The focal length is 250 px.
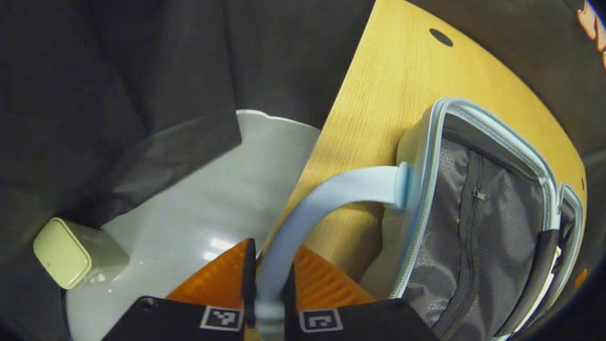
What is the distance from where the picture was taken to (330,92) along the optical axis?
2.312ft

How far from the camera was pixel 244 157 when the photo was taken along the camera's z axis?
0.811 metres

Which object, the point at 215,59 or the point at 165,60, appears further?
the point at 215,59

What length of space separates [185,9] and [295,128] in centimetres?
63.0

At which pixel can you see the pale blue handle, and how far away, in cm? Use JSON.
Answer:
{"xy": [312, 202], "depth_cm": 12.6}

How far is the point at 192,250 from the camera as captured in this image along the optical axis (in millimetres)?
659

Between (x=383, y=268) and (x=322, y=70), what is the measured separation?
2.049 feet

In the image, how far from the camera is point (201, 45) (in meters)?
0.436

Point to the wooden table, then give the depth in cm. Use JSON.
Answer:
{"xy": [395, 66], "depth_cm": 25.0}

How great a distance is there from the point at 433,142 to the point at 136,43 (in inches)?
18.59

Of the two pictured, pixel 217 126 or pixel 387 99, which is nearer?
pixel 387 99

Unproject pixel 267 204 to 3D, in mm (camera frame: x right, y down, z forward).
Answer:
(-113, 126, 778)

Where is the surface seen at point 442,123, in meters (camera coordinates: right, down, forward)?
(0.092, -0.032, 0.137)

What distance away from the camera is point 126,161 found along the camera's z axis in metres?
0.479

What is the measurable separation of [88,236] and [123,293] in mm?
281

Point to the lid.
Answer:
(470,225)

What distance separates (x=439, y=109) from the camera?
141 mm

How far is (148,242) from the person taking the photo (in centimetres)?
62.1

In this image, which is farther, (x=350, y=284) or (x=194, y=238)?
(x=194, y=238)

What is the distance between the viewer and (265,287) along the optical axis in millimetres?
100
